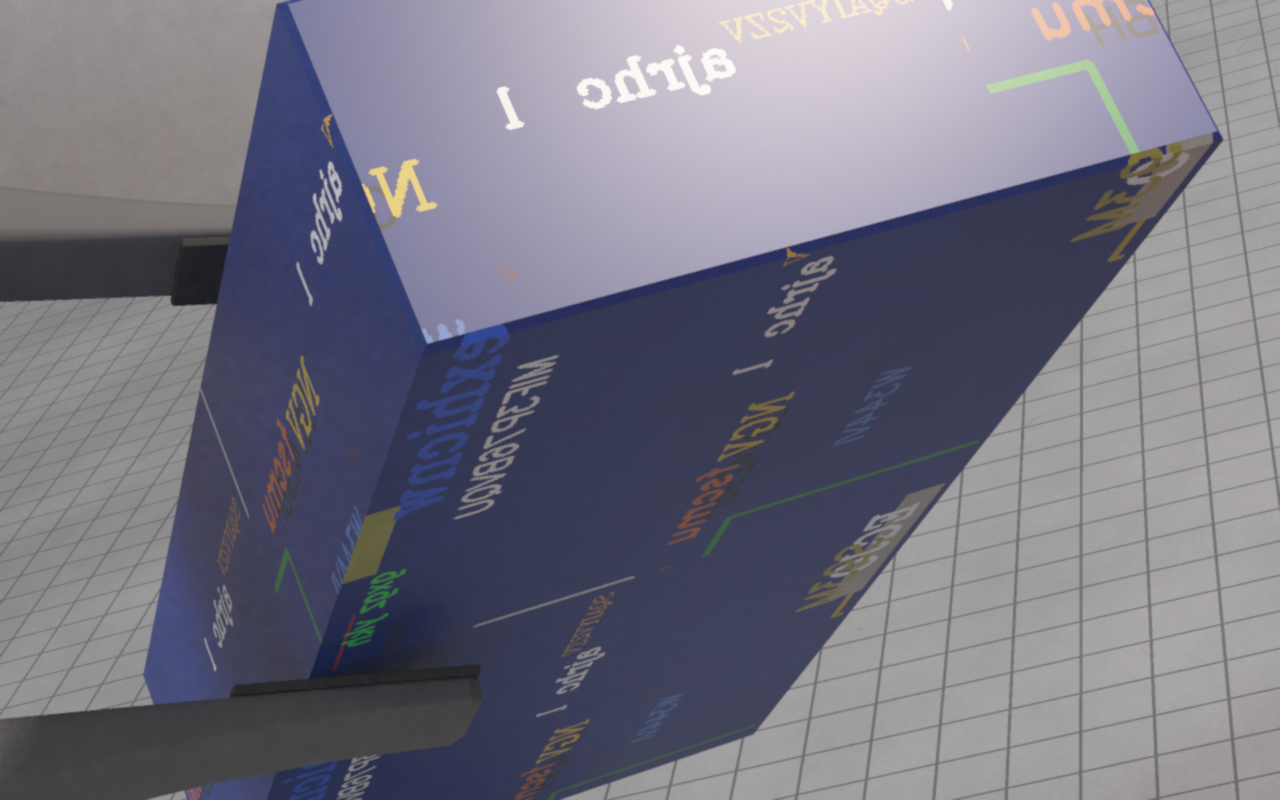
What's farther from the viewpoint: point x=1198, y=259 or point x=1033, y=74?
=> Looks like point x=1198, y=259.
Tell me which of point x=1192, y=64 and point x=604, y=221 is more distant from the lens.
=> Point x=1192, y=64 is the farther one.
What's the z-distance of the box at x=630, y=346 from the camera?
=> The depth is 281 mm.
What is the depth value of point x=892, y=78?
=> Roughly 287 mm.
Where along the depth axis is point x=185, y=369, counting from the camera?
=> About 858 mm from the camera.
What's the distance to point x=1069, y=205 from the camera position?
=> I'd estimate 294 mm.
